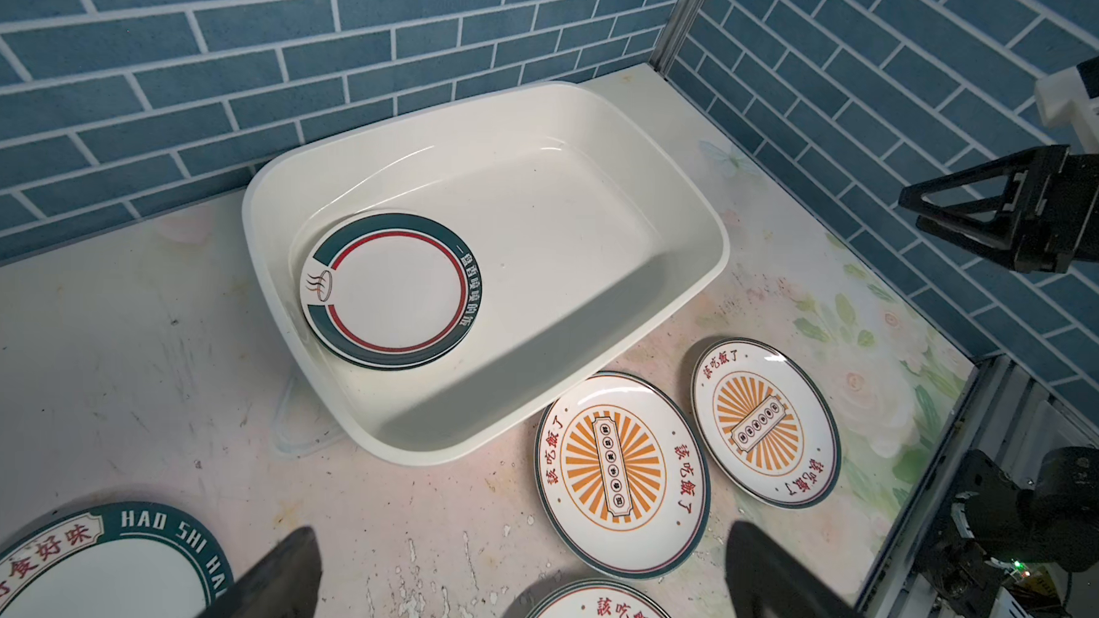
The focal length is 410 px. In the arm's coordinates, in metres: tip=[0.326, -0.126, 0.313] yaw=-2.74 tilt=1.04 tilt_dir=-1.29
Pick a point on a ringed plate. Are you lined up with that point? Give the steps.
Ringed plate: at (620, 462)
Where the gripper would land if lowered vertically: (440, 577)
Gap right in the image: about 0.171 m
Gap up in the image: about 0.090 m
Image right, in the arm's axes = (cos(yaw), sin(yaw)) = (cos(-2.74), sin(-2.74)) = (-0.920, -0.391)
Image up, in the arm's axes = (-sin(yaw), cos(yaw)) = (0.391, -0.920)
Move = gap right * image right + gap up * image up = 0.171 * (-0.920, -0.391) + 0.090 * (0.391, -0.920) = (-0.122, -0.150) m
Target = tip + move = (0.326, -0.126) + (-0.122, -0.150) = (0.204, -0.276) m
Distance to move = sqrt((-0.122)^2 + (-0.150)^2) = 0.193 m
Lined up (within 0.02 m)? 0.193 >= 0.02, so no
